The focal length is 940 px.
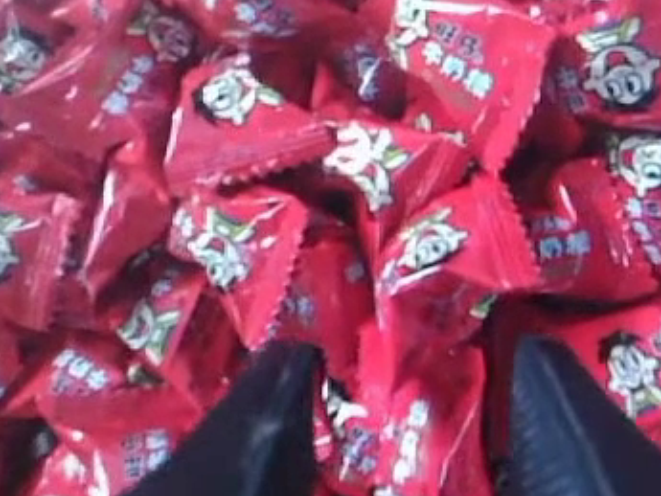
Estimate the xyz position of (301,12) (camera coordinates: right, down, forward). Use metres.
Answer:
(-0.005, -0.043, 0.170)

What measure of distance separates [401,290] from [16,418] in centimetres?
10.6

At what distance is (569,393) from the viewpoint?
100 mm

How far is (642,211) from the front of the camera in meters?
0.161

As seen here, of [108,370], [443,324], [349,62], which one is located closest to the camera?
[443,324]

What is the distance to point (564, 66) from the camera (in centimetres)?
15.5

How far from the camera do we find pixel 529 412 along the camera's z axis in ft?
0.339

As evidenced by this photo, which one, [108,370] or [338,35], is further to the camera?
[108,370]

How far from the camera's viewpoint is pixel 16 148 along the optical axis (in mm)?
201

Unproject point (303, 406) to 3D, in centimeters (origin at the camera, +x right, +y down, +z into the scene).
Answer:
(-0.3, 1.7, 10.6)

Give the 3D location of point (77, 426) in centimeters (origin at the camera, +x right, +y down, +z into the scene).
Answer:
(-4.9, 3.4, 19.6)

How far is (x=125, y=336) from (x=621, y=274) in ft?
0.312

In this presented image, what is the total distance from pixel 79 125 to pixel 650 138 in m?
0.113

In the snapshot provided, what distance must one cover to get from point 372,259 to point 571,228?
3.7 centimetres

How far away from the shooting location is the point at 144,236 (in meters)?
0.189

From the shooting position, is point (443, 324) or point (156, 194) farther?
point (156, 194)

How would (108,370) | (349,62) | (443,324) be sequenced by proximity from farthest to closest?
(108,370) → (349,62) → (443,324)

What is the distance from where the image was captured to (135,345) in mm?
189

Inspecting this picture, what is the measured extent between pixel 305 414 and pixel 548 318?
0.254 feet

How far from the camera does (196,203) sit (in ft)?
0.597

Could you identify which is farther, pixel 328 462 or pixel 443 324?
pixel 328 462

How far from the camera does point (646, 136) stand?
0.525ft

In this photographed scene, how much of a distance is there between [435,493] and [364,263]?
43 millimetres
